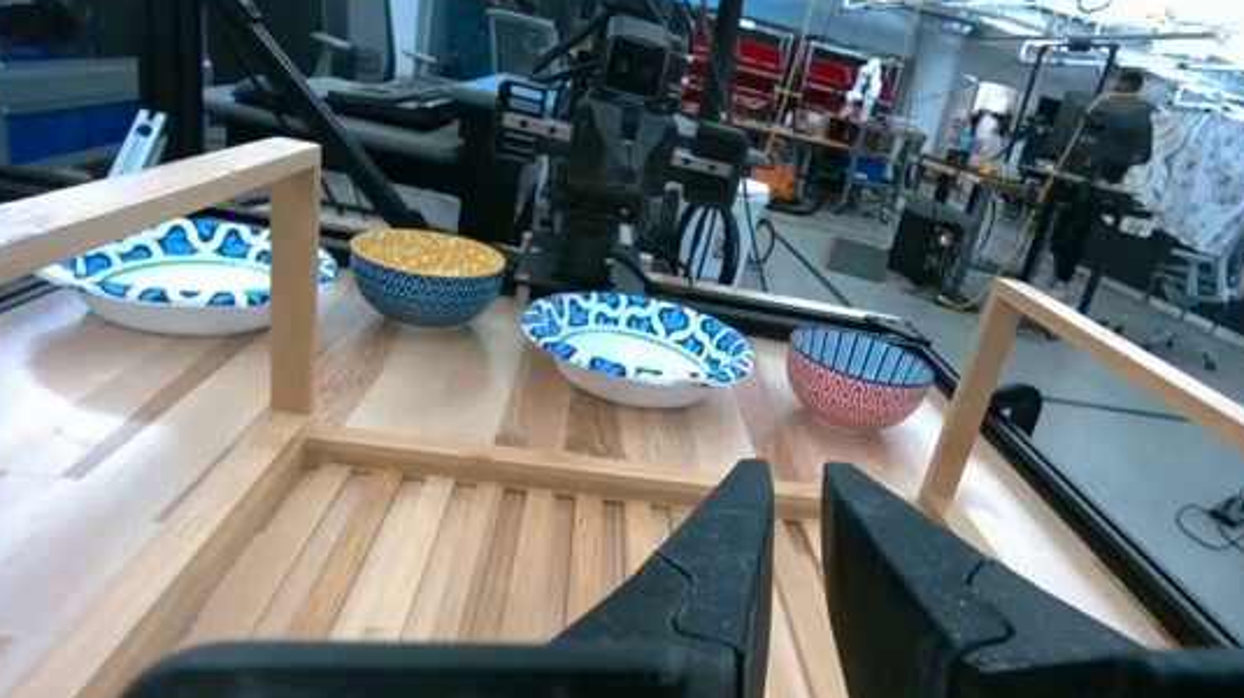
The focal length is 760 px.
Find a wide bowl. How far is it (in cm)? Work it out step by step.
Pixel: (426, 271)
Edges: (356, 279), (501, 279)
Span in pixels = 501 − 356 = 145 px
Actual span ≈ 10.6 cm
Distance from the camera = focal length × actual span ÷ span in pixels = 760 × 10.6 ÷ 145 = 55.6 cm
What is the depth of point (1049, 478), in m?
0.581
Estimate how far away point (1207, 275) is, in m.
5.295
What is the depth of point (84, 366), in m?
0.441
